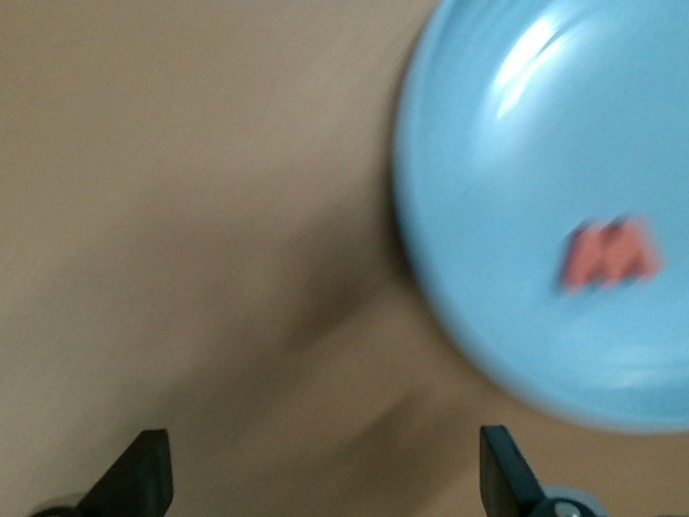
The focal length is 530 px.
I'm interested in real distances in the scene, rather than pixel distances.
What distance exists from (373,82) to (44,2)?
0.389 ft

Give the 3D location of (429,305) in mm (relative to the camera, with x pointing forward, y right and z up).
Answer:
(204, 33, -18)

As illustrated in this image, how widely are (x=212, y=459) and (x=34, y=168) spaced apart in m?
0.128

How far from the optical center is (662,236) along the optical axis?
198 mm

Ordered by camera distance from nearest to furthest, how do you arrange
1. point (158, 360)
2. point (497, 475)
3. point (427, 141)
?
point (497, 475) → point (427, 141) → point (158, 360)

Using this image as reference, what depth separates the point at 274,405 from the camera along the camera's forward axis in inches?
8.19

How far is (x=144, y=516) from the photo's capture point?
0.134m

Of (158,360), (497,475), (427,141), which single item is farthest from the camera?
(158,360)

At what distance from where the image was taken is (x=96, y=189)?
19.3cm

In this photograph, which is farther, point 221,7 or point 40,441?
point 40,441

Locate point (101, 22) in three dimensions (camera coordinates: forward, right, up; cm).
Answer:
(18.4, -8.6, 8.3)

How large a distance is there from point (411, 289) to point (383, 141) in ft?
0.188

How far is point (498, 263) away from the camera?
0.196m

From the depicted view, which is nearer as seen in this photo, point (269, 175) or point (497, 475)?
point (497, 475)

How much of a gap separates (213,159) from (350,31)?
0.068 metres

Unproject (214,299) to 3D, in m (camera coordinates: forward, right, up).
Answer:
(0.201, -0.049, -0.015)

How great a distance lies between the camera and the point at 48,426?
8.12 inches

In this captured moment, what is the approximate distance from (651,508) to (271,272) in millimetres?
189

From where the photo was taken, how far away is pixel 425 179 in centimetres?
17.9

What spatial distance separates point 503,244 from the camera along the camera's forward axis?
0.644ft

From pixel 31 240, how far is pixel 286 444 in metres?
0.123

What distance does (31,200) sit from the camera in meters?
0.193

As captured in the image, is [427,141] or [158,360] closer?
[427,141]
